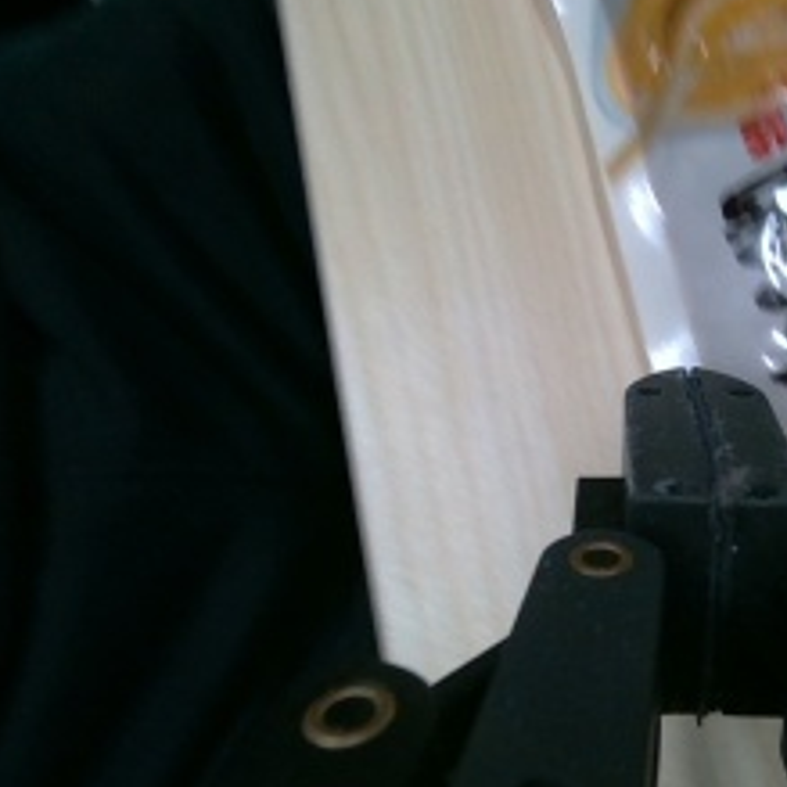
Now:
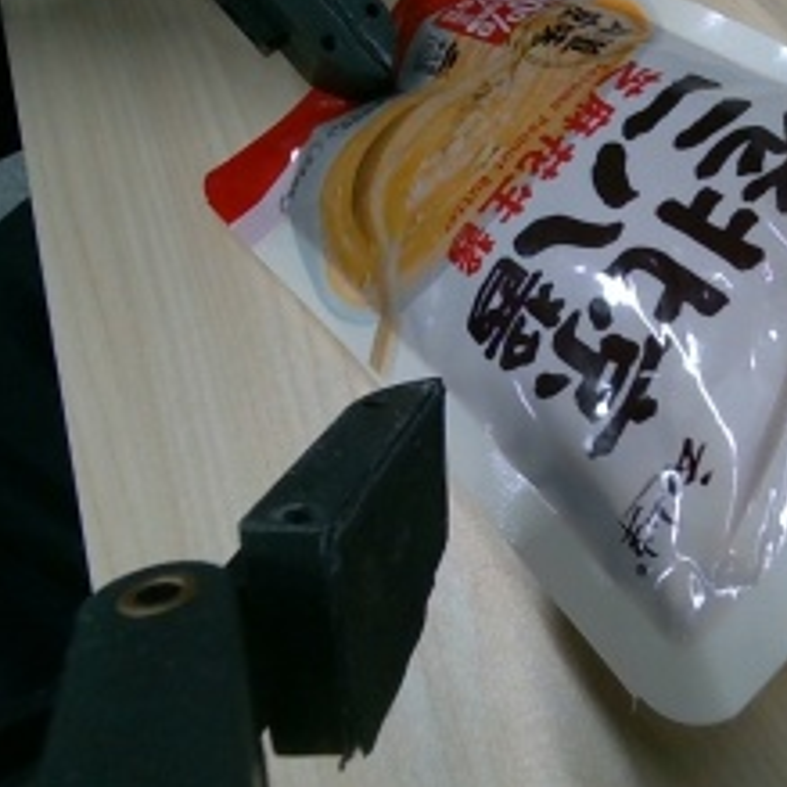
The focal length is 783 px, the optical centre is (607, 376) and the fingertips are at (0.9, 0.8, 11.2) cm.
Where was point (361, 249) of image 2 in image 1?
[655, 58]
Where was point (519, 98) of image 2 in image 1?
out of view
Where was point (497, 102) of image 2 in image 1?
out of view
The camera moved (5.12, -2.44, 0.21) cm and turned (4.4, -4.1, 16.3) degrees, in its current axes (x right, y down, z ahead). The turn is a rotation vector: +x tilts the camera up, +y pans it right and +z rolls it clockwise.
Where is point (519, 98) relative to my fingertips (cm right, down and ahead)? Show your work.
In image 1: out of view, so can't triangulate
Depth by eye ≈ 13.3 cm
Right of the camera = (x - centre x) * depth / focal length = (519 - 607) * 13.3 / 783 = -1.5 cm
Down from the camera = (y - centre y) * depth / focal length = (98 - 376) * 13.3 / 783 = -4.7 cm
From the fingertips = (right, down, depth) - fingertips = (-1.5, -4.7, 13.3) - (0.9, 0.8, 11.2) = (-2.4, -5.5, 2.1) cm
Between the fingers? no
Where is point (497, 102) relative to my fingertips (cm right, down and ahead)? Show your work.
In image 1: out of view, so can't triangulate
Depth by eye ≈ 13.4 cm
Right of the camera = (x - centre x) * depth / focal length = (497 - 607) * 13.4 / 783 = -1.9 cm
Down from the camera = (y - centre y) * depth / focal length = (102 - 376) * 13.4 / 783 = -4.7 cm
From the fingertips = (right, down, depth) - fingertips = (-1.9, -4.7, 13.4) - (0.9, 0.8, 11.2) = (-2.8, -5.5, 2.2) cm
Between the fingers? no
